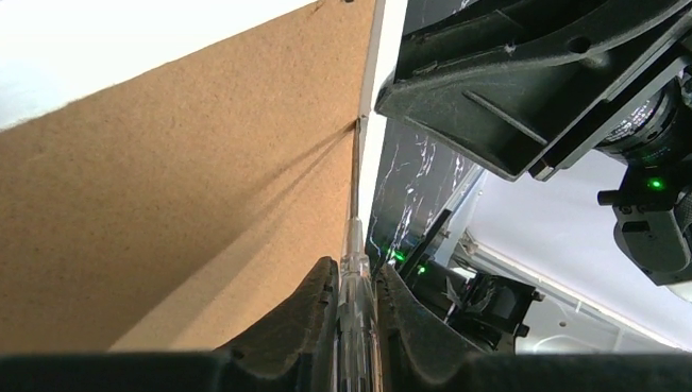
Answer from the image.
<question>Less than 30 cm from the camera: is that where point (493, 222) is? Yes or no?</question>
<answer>No.</answer>
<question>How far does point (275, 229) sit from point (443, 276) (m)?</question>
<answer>0.389 m or so.</answer>
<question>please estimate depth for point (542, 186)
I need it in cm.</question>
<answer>That's 72.7 cm.</answer>
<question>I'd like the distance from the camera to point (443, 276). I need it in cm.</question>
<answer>I'd estimate 52.7 cm.</answer>
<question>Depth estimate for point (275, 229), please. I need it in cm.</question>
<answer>17.3 cm.</answer>
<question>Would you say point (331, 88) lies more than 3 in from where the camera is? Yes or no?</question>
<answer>Yes.</answer>
